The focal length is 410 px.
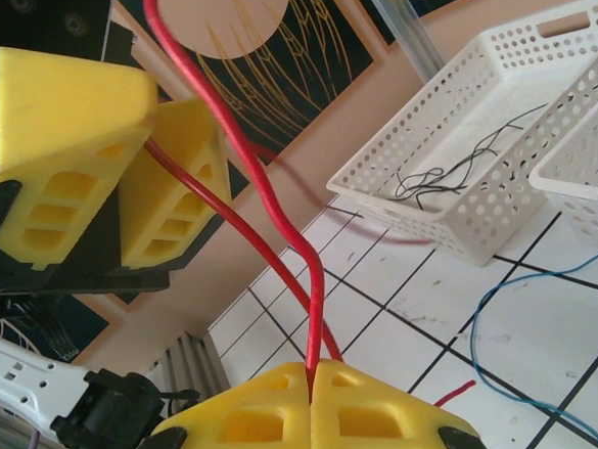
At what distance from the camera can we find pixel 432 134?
1.984 ft

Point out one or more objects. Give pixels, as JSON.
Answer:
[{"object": "blue cable", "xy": [473, 338]}, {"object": "red cable", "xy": [283, 232]}]

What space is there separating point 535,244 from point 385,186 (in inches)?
10.36

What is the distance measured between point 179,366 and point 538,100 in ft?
2.141

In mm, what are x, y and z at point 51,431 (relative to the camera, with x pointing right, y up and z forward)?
(-225, -188, 360)

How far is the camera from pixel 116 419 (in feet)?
1.241

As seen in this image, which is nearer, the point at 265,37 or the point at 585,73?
the point at 585,73

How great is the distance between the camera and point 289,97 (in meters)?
0.758

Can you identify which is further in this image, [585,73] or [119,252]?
[585,73]

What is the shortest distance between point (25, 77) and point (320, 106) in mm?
724

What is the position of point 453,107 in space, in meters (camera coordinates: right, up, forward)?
(0.231, 0.174, 0.605)

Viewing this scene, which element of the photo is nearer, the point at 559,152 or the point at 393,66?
the point at 559,152

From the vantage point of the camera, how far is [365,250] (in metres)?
0.539

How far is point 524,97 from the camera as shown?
1.771 ft

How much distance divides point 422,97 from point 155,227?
541 millimetres

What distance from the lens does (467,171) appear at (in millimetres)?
506

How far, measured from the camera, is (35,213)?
10.2cm

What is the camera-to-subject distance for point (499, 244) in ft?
1.237
